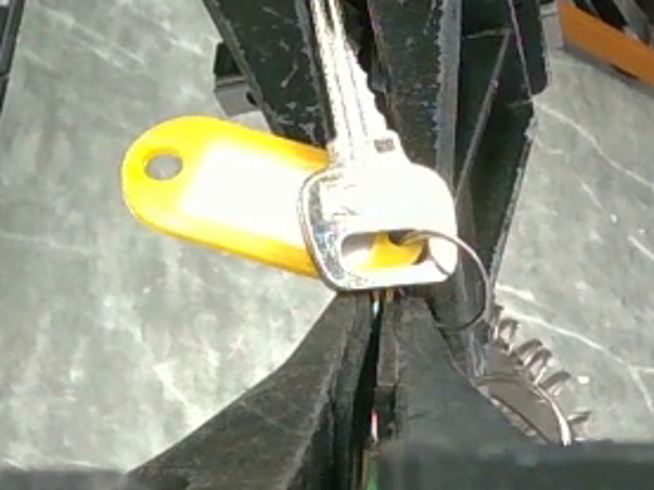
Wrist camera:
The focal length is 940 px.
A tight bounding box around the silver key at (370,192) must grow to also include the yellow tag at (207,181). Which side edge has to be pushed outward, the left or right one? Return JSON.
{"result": "left"}

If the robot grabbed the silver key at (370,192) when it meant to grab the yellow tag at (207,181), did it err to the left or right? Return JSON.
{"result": "right"}

